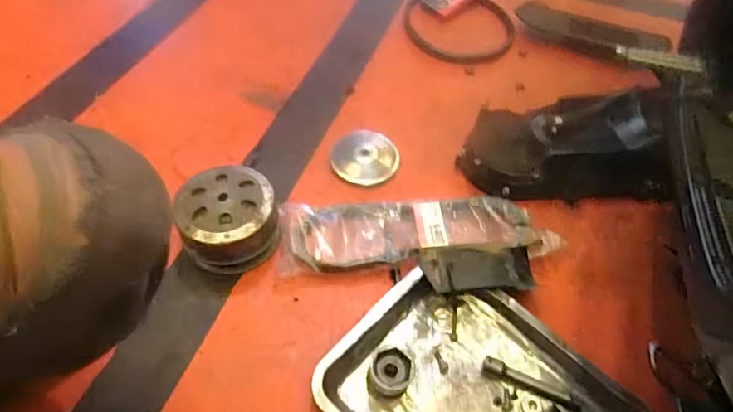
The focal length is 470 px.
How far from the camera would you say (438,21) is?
106.2cm

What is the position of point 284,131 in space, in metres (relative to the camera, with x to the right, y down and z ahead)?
(-0.145, -0.133, 0.841)

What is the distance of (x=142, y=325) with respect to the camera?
624 millimetres

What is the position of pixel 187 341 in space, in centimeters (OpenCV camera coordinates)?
(-22.9, 17.3, 62.8)

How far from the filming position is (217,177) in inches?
26.36

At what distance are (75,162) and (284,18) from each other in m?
0.843

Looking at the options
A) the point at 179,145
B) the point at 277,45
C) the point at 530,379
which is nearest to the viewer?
the point at 530,379

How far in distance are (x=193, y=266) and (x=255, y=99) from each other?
364mm

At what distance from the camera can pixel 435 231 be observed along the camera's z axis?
680 millimetres

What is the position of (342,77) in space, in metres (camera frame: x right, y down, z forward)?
(-0.046, -0.251, 0.916)

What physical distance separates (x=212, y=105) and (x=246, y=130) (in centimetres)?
10.7

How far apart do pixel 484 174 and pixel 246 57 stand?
534 millimetres

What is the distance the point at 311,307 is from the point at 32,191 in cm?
44.7

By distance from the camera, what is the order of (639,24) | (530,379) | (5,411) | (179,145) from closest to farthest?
(5,411) → (530,379) → (179,145) → (639,24)

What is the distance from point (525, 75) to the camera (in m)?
0.949

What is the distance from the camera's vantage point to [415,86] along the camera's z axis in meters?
0.915

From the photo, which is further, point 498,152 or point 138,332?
point 498,152

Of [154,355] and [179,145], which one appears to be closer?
[154,355]

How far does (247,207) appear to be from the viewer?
63.7 centimetres

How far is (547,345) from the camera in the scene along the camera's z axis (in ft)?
1.972

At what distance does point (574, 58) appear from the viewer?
0.977 m

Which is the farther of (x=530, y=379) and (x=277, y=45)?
(x=277, y=45)

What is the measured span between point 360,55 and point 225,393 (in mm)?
672
